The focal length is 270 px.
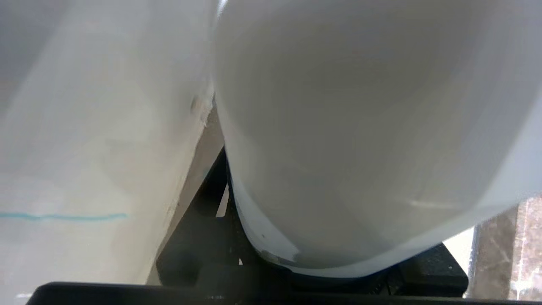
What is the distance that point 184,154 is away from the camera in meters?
0.270

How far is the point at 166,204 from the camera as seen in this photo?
256 mm

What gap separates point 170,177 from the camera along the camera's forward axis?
25.2 cm

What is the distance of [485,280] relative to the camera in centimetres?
25.8

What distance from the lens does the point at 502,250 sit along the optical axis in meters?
0.252

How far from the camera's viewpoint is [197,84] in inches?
10.11

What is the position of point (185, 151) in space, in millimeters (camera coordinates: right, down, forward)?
(-86, 0, 268)

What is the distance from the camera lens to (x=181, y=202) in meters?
0.292

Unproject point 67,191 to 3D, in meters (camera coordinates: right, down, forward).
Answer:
(-0.111, 0.022, 0.146)

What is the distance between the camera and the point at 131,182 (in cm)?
19.6

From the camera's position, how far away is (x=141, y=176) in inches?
8.13

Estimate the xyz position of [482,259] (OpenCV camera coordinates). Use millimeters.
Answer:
(210, 109, 267)

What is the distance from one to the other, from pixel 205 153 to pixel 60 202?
158mm
